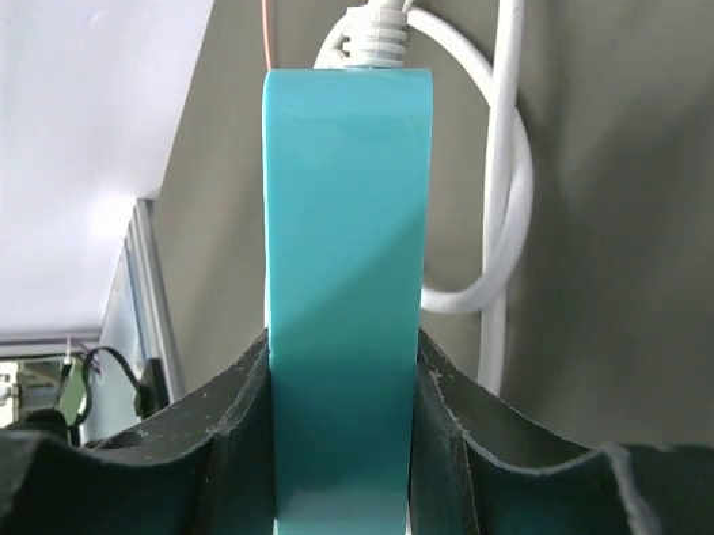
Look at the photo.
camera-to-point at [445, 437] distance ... 0.078 m.
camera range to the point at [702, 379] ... 0.122 m.
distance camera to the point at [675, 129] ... 0.126 m.
